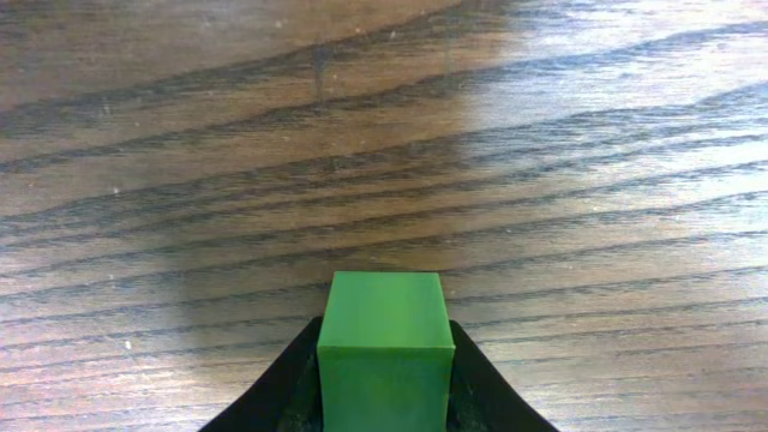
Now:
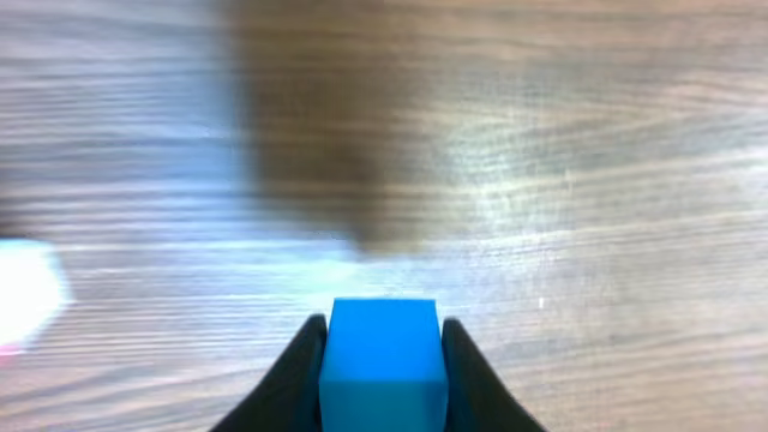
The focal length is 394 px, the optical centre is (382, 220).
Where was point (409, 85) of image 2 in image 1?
out of view
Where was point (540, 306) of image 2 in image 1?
out of view
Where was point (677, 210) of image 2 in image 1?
out of view
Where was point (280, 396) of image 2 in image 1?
on the gripper
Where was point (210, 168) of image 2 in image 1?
out of view
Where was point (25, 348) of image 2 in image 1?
out of view
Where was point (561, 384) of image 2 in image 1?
out of view
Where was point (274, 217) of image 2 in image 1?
out of view
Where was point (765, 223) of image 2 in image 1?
out of view
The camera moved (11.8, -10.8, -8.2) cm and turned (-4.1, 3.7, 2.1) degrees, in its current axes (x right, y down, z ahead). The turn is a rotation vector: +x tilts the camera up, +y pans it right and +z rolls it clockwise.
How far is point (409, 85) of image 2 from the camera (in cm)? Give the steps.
Match in image 1: out of view, so can't triangulate
Estimated depth: about 11.1 cm
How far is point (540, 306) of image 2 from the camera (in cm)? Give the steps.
Match in image 1: out of view, so can't triangulate
Estimated depth: about 15.3 cm
